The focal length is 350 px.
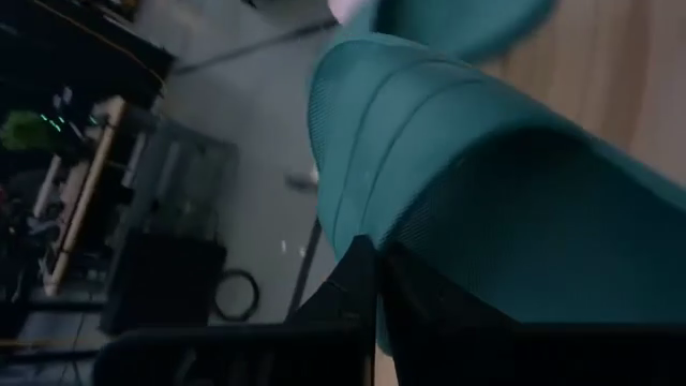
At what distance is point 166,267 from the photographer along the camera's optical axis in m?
2.094

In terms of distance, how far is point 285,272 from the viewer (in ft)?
6.266

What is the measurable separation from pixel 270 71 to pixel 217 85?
867 millimetres

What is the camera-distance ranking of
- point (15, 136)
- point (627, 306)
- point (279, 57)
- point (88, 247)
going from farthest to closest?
point (279, 57) > point (88, 247) > point (15, 136) > point (627, 306)

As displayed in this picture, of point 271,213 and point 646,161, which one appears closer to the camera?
point 646,161

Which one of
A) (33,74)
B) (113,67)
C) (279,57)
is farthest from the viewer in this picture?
(113,67)

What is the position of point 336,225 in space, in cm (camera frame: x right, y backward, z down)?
(-0.3, -12.5, 1.1)

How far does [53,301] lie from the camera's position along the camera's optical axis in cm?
231.8

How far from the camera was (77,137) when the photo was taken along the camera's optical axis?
2.261 m

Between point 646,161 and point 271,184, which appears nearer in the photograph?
point 646,161

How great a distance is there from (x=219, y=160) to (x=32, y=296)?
1.497 meters

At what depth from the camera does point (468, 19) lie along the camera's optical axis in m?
0.282

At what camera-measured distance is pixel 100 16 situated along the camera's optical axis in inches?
142.34

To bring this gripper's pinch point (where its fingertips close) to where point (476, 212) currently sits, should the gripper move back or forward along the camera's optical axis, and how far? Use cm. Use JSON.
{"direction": "forward", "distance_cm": 2.7}

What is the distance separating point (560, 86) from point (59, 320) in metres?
3.575

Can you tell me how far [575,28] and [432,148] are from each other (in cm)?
41.9

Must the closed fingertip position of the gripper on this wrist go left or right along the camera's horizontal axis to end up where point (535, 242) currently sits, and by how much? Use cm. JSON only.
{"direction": "right", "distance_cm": 6.6}

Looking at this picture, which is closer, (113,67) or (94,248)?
(94,248)

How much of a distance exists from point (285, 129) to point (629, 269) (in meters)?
2.277

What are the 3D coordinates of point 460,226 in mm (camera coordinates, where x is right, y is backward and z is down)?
(45, -136, 12)

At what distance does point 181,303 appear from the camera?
83.47 inches

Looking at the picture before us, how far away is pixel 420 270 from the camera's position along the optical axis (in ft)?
0.265

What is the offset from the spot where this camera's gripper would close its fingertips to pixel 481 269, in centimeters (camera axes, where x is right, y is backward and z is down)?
(4.4, -2.8, 1.0)

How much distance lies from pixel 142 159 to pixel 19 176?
80.3 cm

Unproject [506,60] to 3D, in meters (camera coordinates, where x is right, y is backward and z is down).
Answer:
(0.204, -0.436, -0.172)

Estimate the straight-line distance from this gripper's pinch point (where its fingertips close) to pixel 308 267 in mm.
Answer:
1744

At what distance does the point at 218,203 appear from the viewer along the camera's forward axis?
8.574 feet
